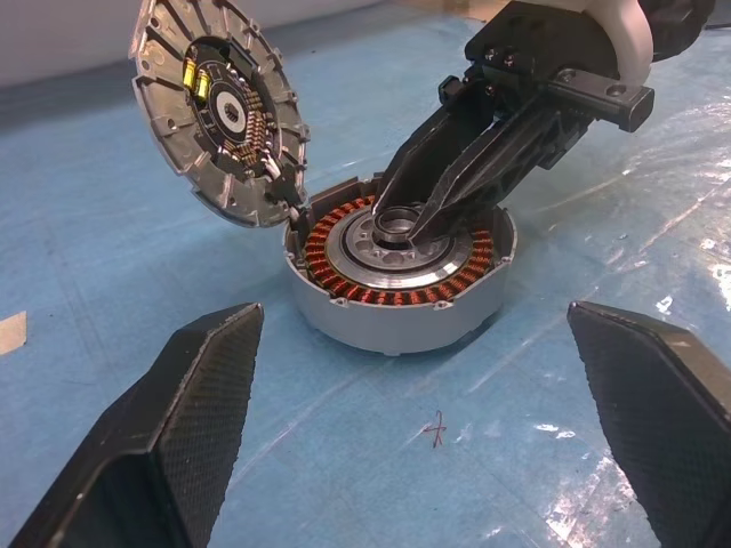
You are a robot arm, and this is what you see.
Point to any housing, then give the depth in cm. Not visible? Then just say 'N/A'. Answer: 401,274, 17 cm
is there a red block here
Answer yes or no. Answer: no
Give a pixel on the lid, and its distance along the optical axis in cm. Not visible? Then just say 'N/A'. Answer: 224,109, 17 cm
